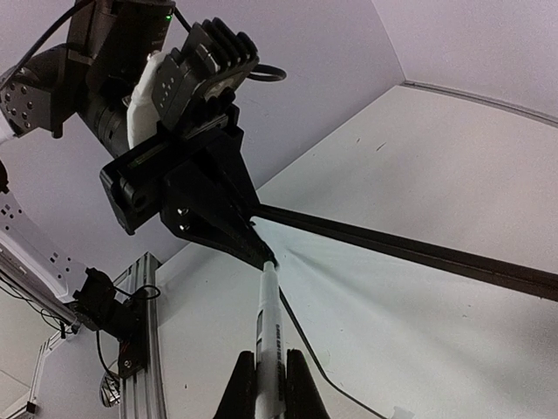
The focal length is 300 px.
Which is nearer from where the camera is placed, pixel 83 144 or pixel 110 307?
pixel 110 307

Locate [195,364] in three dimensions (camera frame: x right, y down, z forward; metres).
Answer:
(-0.111, 0.223, 0.385)

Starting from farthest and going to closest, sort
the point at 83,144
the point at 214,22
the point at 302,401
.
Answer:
the point at 83,144 > the point at 214,22 > the point at 302,401

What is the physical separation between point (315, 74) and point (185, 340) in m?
0.563

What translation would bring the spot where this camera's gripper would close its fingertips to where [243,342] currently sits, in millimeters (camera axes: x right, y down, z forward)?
(-41, 125, 278)

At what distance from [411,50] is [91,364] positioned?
0.980 meters

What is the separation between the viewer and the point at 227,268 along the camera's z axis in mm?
504

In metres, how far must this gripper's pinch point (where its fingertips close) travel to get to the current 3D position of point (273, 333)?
0.011

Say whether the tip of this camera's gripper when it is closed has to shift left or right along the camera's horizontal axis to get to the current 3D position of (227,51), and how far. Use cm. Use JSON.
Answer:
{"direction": "left", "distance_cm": 2.0}

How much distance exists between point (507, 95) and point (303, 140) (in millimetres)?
435

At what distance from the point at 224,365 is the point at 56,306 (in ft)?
1.813

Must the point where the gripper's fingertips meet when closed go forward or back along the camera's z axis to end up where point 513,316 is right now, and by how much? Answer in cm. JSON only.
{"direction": "back", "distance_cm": 2.7}

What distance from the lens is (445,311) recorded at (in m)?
0.091

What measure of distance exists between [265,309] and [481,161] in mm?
396

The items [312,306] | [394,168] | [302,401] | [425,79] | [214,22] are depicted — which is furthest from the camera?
[425,79]

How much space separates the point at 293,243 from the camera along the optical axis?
0.476 ft

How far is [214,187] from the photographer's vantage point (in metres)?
0.168

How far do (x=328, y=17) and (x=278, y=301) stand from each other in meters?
0.620

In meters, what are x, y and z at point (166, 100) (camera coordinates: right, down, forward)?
(-0.047, -0.048, 0.121)

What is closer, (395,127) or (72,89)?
(72,89)

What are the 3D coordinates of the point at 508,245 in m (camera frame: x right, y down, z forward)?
(0.257, 0.039, 0.256)

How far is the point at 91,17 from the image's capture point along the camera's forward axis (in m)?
0.150

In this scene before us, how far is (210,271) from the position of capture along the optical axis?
0.522 metres

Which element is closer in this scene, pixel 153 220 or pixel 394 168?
pixel 394 168

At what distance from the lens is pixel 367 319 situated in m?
0.137

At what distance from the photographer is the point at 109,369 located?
456mm

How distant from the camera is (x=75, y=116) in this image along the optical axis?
1.545 feet
